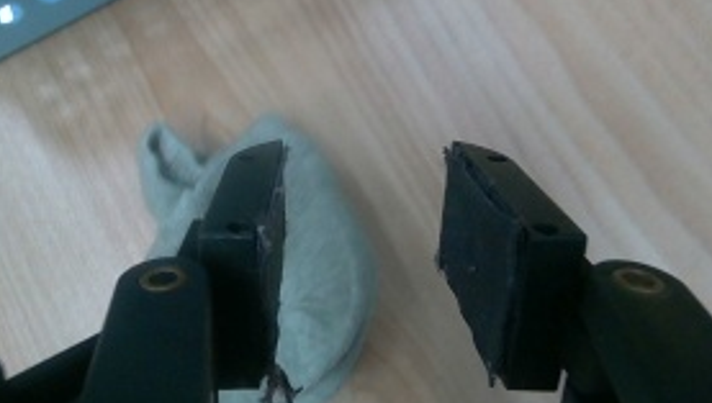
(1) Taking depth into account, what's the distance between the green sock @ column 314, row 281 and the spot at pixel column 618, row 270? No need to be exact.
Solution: 104 mm
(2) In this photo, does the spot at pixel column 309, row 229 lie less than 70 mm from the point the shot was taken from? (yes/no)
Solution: no
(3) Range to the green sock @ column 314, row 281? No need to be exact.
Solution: 167 mm
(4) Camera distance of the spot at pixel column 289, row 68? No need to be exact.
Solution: 185 mm
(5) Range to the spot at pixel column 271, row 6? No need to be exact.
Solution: 189 mm
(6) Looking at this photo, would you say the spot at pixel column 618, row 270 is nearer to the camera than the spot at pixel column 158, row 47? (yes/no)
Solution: yes
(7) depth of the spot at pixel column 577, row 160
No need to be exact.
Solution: 186 mm
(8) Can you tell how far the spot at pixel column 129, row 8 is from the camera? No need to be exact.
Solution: 186 mm
